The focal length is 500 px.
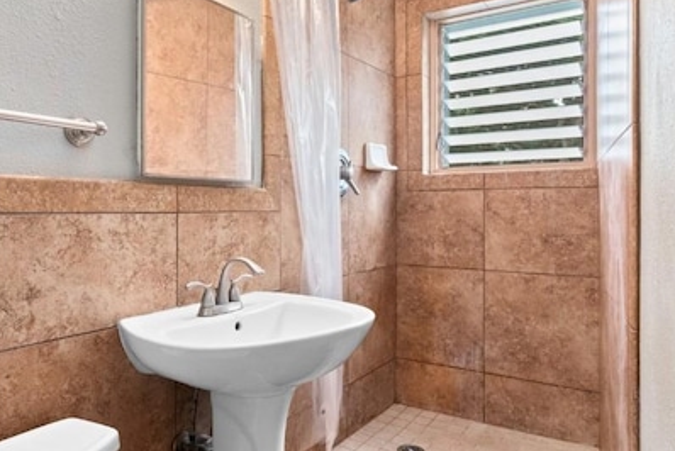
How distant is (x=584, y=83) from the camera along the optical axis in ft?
7.43

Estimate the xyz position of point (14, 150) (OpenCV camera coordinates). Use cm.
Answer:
(-69, -16, 102)

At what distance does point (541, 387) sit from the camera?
2276 millimetres

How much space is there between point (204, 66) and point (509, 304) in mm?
1692

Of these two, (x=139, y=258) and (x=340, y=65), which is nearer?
(x=139, y=258)

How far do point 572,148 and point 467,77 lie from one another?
2.03 ft

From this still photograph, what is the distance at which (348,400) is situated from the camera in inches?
87.0

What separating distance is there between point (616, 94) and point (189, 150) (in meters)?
1.25

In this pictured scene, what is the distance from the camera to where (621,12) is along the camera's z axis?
4.34ft

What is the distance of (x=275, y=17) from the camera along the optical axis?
65.4 inches

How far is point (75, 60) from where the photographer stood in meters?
1.13

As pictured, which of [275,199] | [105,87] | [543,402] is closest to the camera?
[105,87]

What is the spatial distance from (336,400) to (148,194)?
1090 millimetres

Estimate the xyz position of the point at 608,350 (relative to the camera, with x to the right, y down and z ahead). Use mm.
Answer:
(927, 425, 1786)

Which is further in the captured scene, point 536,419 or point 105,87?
point 536,419

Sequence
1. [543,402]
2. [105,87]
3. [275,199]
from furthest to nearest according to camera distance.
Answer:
[543,402]
[275,199]
[105,87]

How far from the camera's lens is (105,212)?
1149 mm

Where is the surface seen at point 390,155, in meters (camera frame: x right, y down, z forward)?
(0.27, -0.36, 2.54)

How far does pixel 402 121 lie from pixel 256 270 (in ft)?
4.89

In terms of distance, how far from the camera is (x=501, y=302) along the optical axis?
7.70ft

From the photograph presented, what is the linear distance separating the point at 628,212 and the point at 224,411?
3.57 feet

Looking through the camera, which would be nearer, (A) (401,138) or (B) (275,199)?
(B) (275,199)

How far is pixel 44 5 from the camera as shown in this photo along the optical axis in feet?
3.49
